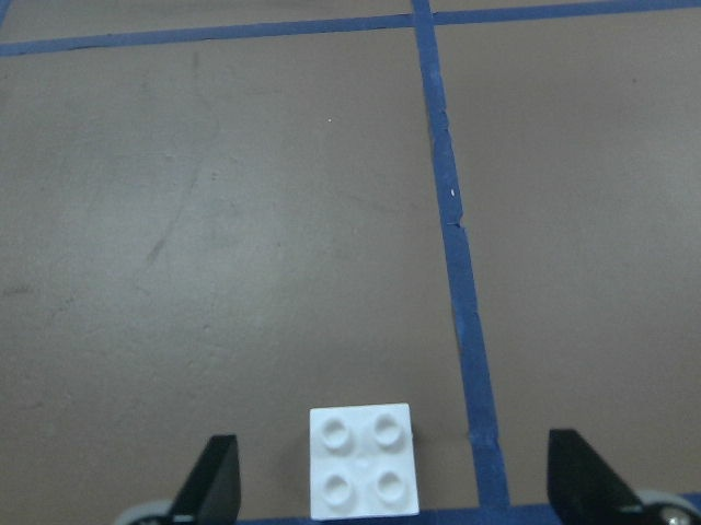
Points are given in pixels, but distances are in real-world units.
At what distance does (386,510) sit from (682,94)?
9.01 inches

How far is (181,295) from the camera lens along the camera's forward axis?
0.205 metres

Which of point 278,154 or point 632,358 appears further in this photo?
point 278,154

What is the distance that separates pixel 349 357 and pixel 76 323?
0.110 m

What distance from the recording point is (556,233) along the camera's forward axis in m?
0.209

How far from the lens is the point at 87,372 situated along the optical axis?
19.3 cm

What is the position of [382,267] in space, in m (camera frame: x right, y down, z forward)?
(0.012, 0.002, 0.207)

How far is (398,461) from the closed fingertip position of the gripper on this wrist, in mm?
6

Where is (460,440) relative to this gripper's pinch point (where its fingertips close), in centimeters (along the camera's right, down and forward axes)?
(2.5, 0.4, 1.5)

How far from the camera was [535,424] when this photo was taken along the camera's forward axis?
17.6 centimetres

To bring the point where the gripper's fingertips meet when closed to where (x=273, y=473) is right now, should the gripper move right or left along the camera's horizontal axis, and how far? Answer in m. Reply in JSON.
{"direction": "left", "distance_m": 0.039}

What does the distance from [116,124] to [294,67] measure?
92 millimetres

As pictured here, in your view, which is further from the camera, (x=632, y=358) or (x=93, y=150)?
(x=93, y=150)

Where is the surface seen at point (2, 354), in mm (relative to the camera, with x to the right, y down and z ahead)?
(-137, 36, 198)

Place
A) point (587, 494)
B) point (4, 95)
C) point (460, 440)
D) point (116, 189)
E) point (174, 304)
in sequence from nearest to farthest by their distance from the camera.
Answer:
point (587, 494) → point (460, 440) → point (174, 304) → point (116, 189) → point (4, 95)

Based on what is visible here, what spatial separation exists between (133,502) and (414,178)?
16.5cm

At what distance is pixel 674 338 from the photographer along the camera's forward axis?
0.612 ft

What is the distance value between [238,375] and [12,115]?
0.186 metres

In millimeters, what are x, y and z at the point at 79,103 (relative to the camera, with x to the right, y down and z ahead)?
(-138, -81, 257)

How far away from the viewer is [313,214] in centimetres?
21.9

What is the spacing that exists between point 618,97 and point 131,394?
248mm

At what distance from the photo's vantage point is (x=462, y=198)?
0.719ft

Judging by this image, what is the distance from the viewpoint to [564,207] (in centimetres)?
21.4

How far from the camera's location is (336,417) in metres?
0.161

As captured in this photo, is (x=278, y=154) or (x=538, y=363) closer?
(x=538, y=363)

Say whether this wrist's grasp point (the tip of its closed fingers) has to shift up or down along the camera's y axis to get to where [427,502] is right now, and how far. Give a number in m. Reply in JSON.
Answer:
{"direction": "down", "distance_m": 0.021}

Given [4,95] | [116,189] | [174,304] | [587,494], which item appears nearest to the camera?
[587,494]
